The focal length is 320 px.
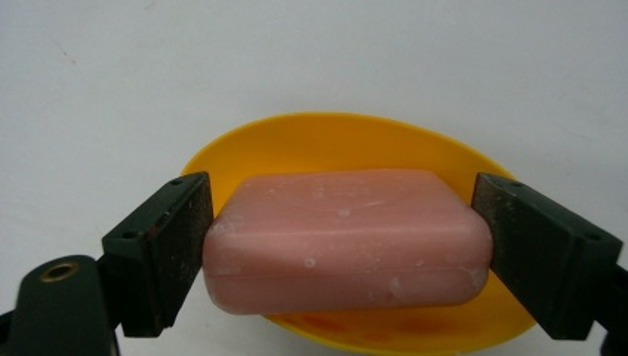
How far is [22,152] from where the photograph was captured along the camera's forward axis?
0.211 m

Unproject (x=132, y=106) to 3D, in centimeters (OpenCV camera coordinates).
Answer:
(-11.9, -4.7, 21.1)

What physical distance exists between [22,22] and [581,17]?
1.310 feet

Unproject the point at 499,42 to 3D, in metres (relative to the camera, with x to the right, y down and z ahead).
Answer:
(0.110, -0.080, 0.188)

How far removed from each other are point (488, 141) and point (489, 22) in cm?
8.1

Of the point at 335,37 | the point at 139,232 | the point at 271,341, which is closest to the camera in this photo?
the point at 139,232

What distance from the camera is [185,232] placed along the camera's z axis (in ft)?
0.255

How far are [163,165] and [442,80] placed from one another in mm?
170

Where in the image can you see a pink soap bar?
(344,238)

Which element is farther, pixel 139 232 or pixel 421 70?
pixel 421 70

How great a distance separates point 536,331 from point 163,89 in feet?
0.773

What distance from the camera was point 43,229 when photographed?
18.7cm

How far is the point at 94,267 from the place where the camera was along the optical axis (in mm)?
62

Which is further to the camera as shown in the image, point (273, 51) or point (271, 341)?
point (273, 51)

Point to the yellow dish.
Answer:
(333, 141)

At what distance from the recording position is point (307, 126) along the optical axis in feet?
0.394

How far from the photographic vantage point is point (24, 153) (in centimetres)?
21.0

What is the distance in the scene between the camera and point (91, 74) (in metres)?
0.227

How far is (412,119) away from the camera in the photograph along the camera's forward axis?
0.179 m
